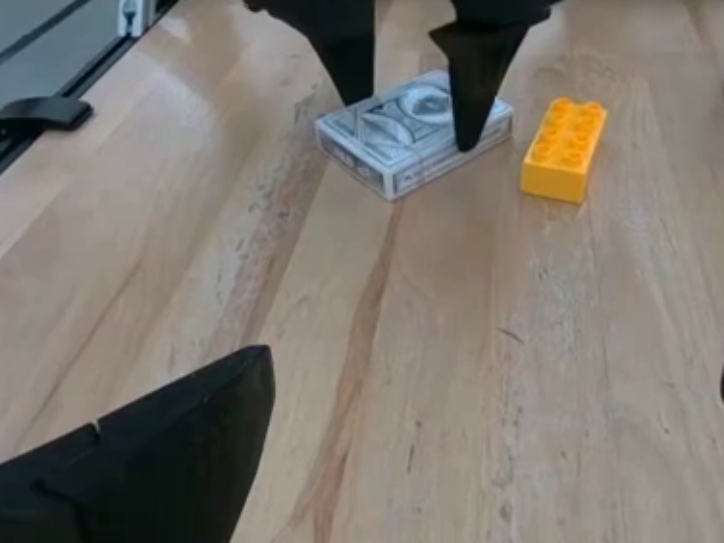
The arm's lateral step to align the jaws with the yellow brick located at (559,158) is 50 mm to the right.
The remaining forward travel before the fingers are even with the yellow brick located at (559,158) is 215 mm.
